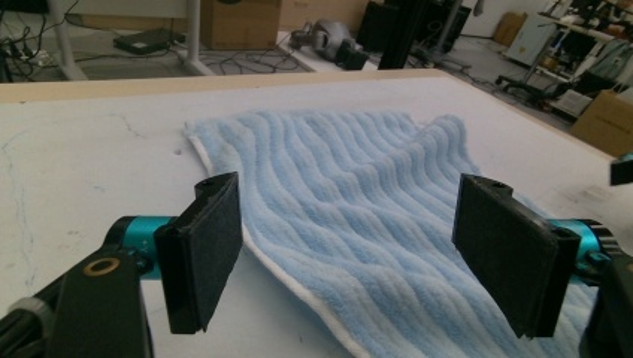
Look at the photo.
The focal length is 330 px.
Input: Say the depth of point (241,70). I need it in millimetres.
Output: approximately 2016mm
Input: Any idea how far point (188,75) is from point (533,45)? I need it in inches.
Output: approximately 144.9in
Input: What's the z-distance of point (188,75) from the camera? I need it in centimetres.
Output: approximately 178.4cm
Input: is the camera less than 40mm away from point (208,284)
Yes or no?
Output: no
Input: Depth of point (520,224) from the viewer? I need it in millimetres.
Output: approximately 76mm
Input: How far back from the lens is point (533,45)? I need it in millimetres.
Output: approximately 3547mm
